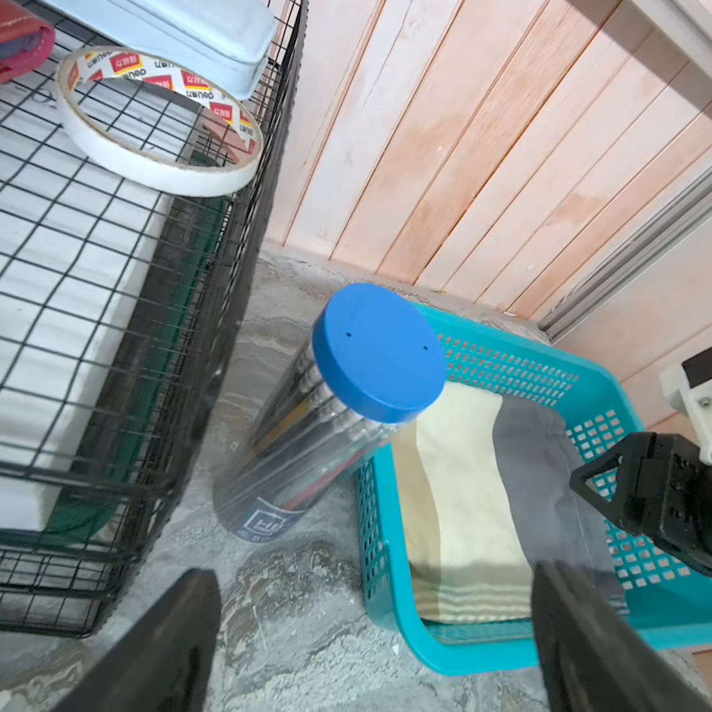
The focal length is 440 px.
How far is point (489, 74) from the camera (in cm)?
43.6
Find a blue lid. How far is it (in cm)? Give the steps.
Location: (380, 357)
Edges: (336, 293), (418, 413)
Apparent span = √((418 − 336)² + (413 − 293)²) = 145 px
Actual span ≈ 6.4 cm
Depth = focal length × actual span ÷ apparent span = 440 × 6.4 ÷ 145 = 19.4 cm
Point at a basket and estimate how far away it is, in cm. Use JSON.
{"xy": [678, 602], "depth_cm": 39.7}
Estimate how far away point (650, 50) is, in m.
0.442
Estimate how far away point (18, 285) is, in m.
0.142
